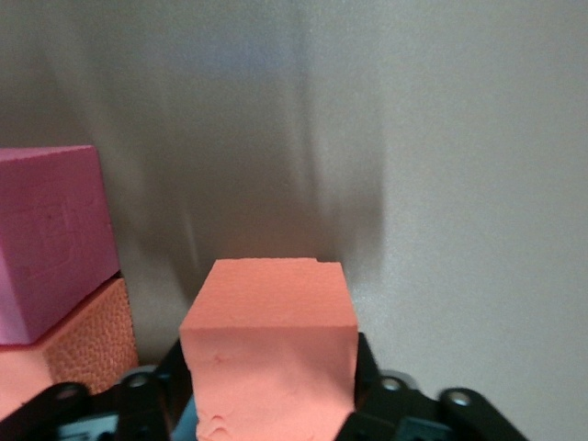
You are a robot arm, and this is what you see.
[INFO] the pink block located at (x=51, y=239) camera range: 5.0 inches
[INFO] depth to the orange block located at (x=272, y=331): 4.5 inches
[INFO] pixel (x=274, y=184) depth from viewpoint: 6.3 inches
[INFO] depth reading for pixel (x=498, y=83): 5.9 inches
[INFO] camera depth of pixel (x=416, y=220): 6.5 inches
